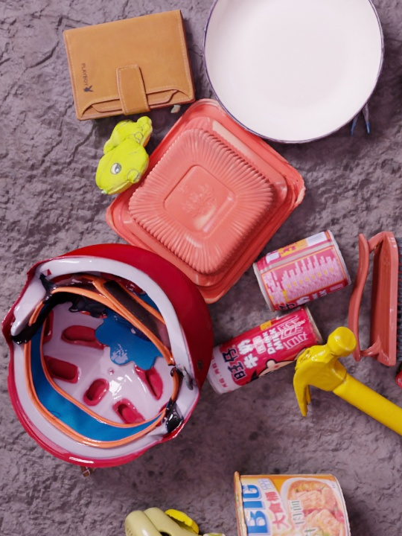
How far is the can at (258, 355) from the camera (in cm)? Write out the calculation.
Edge pixels: (207, 377), (316, 324)
Actual size ≈ 13.5 cm
Apparent size = √((316 − 207)² + (377 − 324)²) = 121 px
Focal length ≈ 680 px
Depth = focal length × actual size / apparent size = 680 × 13.5 / 121 = 75.9 cm
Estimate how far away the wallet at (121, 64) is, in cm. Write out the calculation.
Edge pixels: (70, 77), (189, 56)
Actual size ≈ 13.1 cm
Apparent size = √((189 − 70)² + (77 − 56)²) = 121 px
Depth = focal length × actual size / apparent size = 680 × 13.1 / 121 = 73.6 cm
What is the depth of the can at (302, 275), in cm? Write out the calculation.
Edge pixels: (260, 288), (342, 255)
Actual size ≈ 9.8 cm
Apparent size = √((342 − 260)² + (288 − 255)²) = 88 px
Depth = focal length × actual size / apparent size = 680 × 9.8 / 88 = 75.7 cm
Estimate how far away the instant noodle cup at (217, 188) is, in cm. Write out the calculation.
Edge pixels: (258, 136), (162, 257)
Actual size ≈ 16.7 cm
Apparent size = √((258 − 162)² + (257 − 136)²) = 154 px
Depth = focal length × actual size / apparent size = 680 × 16.7 / 154 = 73.7 cm
